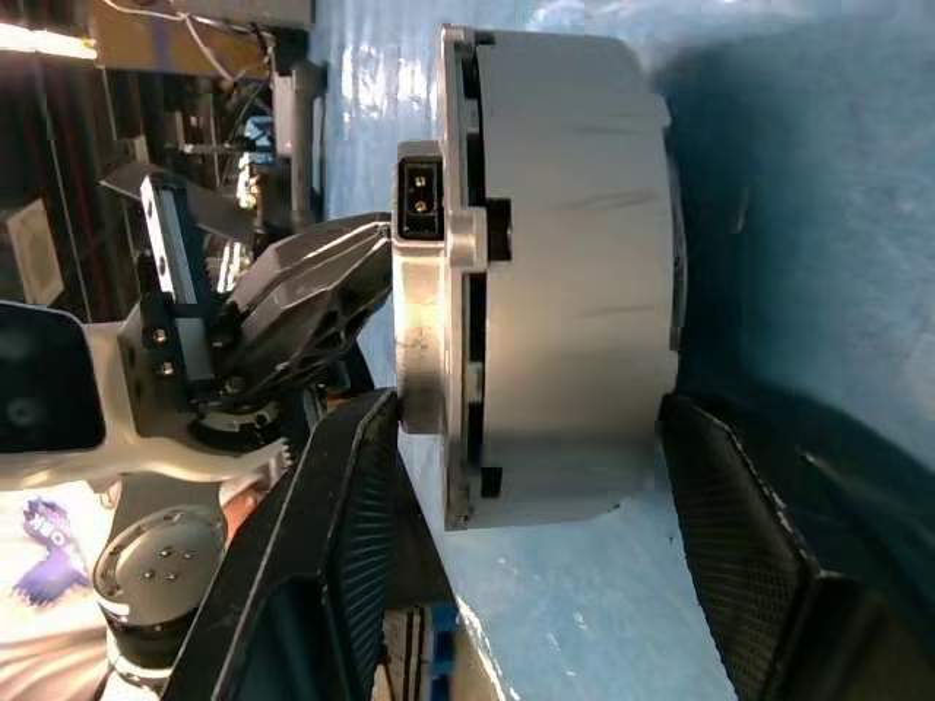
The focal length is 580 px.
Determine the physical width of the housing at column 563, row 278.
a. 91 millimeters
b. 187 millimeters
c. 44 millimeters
c
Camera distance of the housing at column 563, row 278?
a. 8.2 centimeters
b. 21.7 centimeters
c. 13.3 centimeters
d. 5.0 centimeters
a
